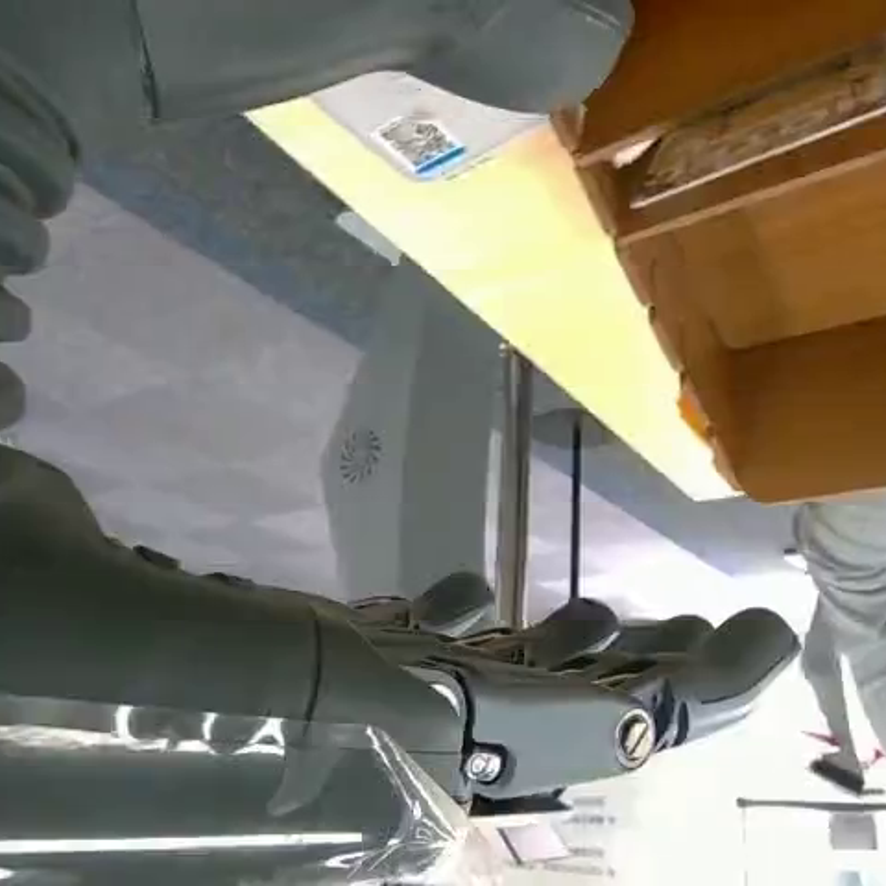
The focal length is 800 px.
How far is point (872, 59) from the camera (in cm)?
16.3
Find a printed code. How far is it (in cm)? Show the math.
Pixel: (414, 137)
Endpoints: (397, 121), (443, 163)
Apparent span = √((443 − 397)² + (163 − 121)²) = 62 px
Physical span ≈ 2.1 cm
Distance from the camera = focal length × physical span / apparent span = 800 × 2.1 / 62 = 27.1 cm
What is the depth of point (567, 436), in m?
2.456
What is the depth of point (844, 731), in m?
3.180
